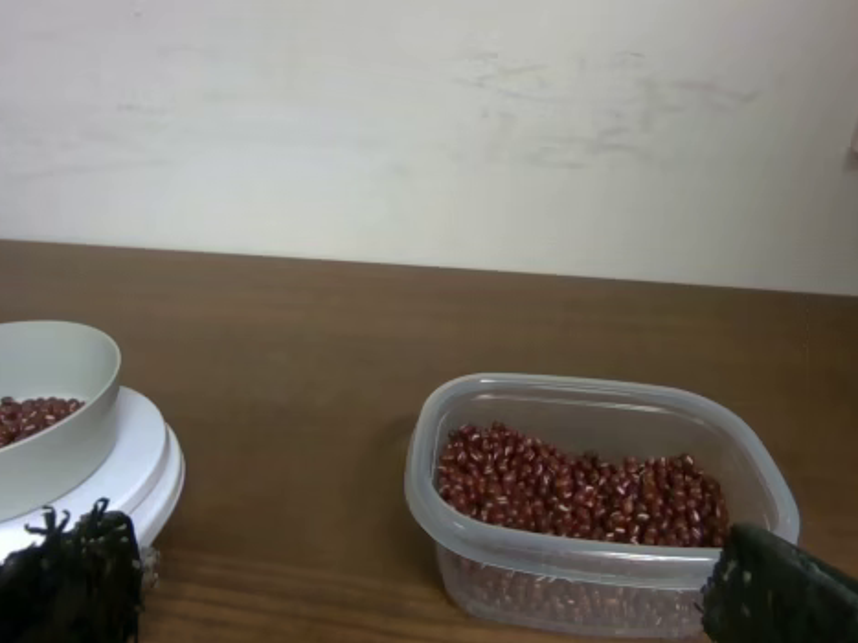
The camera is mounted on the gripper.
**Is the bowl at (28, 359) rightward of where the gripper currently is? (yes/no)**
no

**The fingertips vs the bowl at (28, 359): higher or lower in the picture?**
lower

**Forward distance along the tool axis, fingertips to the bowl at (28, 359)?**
8.5 in

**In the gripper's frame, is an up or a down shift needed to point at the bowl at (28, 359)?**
down

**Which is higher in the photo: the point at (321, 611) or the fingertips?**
the fingertips

